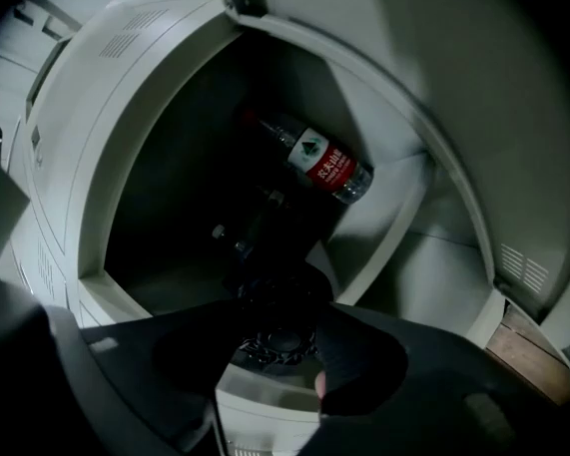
Query: How far off is the spot at pixel [308, 172] from whoever took this picture? No need to be exact.
Result: Roughly 21 centimeters from the viewpoint.
Query: How much distance separates the camera from the spot at pixel [390, 293]? No need to be exact.
Result: Maybe 28 centimeters.
Query: Is the camera closer to the spot at pixel [241, 92] than to the spot at pixel [351, 147]?
Result: Yes
Query: I'm wondering how far the spot at pixel [311, 99] is from the spot at pixel [241, 92]. No need to be exact.
Result: Around 10 centimeters, point to point.
Query: Give me the direct distance from the spot at pixel [308, 172] to the spot at pixel [376, 140]. No need to be exact.
Result: Best guess: 10 centimeters.
Query: Taking depth into account, what's the distance between the spot at pixel [351, 147] and the spot at pixel [407, 156]? No need to be exact.
Result: About 8 centimeters apart.
Query: Estimate how far from the lens the spot at pixel [407, 156] is. No need to be exact.
Result: The spot at pixel [407, 156] sits about 15 centimeters away.
Query: What distance separates the spot at pixel [376, 140] from the camera? No need to be exact.
Result: It's about 16 centimeters away.
